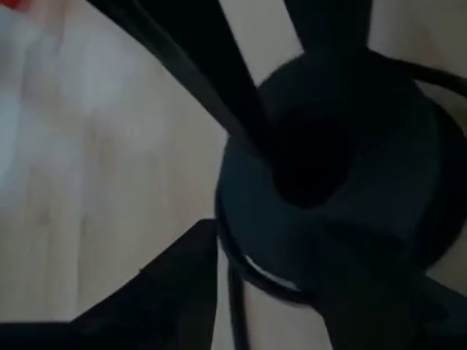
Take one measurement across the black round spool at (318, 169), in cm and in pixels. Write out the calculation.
True size ≈ 7.3 cm
Edges: (219, 189), (466, 141)
Size in pixels = √((466 - 219)² + (189 - 141)²) = 252 px
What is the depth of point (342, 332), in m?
0.09
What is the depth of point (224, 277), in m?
0.17
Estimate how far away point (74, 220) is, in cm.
26.7
